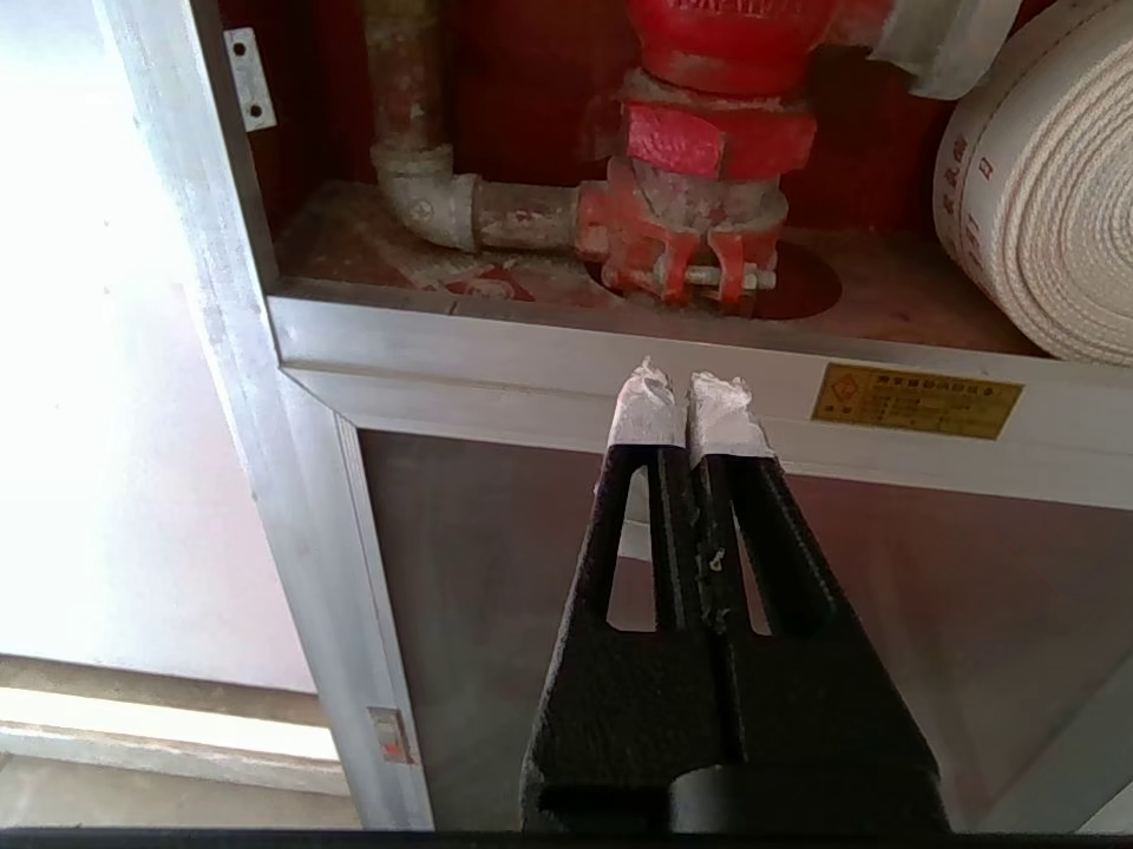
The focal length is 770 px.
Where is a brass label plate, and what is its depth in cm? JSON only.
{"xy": [916, 402], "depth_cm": 36.5}
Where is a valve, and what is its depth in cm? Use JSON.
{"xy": [720, 142], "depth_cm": 33.7}
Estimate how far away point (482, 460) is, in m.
0.416
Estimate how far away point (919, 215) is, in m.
0.465
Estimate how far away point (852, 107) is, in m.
0.429
